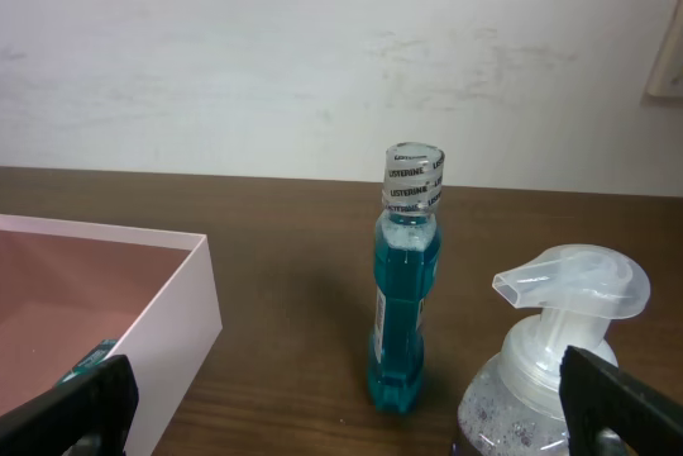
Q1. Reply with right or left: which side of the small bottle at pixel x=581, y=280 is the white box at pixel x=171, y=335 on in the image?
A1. left

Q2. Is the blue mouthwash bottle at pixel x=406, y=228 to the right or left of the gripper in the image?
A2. right

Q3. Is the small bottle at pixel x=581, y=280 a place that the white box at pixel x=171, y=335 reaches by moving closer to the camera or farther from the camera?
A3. closer

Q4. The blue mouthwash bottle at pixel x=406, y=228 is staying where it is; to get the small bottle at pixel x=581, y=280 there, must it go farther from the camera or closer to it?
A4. farther

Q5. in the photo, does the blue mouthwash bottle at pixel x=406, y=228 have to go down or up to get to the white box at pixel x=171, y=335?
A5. down

